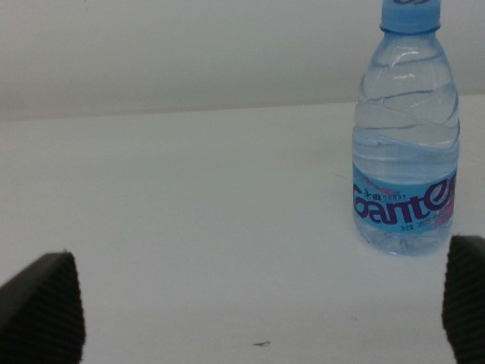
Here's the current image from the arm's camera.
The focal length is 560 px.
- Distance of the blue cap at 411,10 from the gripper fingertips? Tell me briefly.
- The blue cap at 411,10 is 23.2 centimeters away.
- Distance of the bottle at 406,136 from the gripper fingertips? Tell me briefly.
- The bottle at 406,136 is 23.1 centimeters away.
